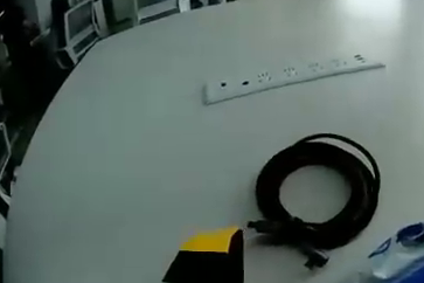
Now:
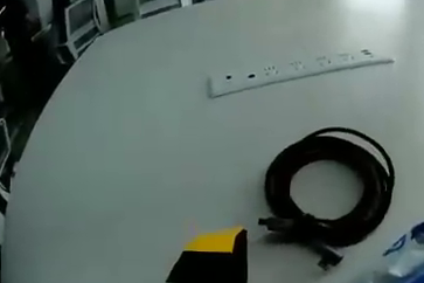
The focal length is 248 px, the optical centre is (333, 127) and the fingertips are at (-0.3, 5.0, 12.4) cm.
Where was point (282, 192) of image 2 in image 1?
[272, 196]
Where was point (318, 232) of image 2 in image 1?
[305, 234]
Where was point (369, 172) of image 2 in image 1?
[357, 176]
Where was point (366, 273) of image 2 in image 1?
[352, 274]
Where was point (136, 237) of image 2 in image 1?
[133, 240]
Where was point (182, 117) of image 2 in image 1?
[178, 123]
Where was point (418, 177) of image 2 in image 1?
[415, 179]
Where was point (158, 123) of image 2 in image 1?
[155, 129]
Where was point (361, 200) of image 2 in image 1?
[348, 204]
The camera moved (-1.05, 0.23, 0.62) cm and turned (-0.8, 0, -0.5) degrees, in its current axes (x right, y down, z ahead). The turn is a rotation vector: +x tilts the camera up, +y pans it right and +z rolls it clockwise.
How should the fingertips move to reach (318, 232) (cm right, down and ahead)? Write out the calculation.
Same point in image 1: (305, 234)
Lens distortion: small
Corrected for the turn = (305, 234) rotated by (0.8, 0, 0.5) degrees = (304, 230)
Shift in x = 304 - 318 = -14 px
Pixels from centre = 304 - 333 = -29 px
Depth = (focal length * move right - pixels from centre * move ahead) / shift = (248 * (-1.05) - (-29) * 0.62) / (-14) = (-260.4 - (-17.98)) / (-14) = -242.42 / (-14) = 17.3 cm
Right of the camera ~ -1.1 cm
Down from the camera ~ 7.8 cm
Offset = (right, down, depth) - fingertips = (-1.1, 7.8, 17.3) - (-0.3, 5.0, 12.4) = (-0.8, 2.8, 4.9) cm
Between the fingers? no
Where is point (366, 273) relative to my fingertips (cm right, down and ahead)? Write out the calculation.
Same point in image 1: (352, 274)
Lens distortion: too large to triangulate
Estimated depth ~ 14.8 cm
Right of the camera ~ 2.2 cm
Down from the camera ~ 10.0 cm
Offset = (right, down, depth) - fingertips = (2.2, 10.0, 14.8) - (-0.3, 5.0, 12.4) = (2.5, 5.0, 2.4) cm
Between the fingers? no
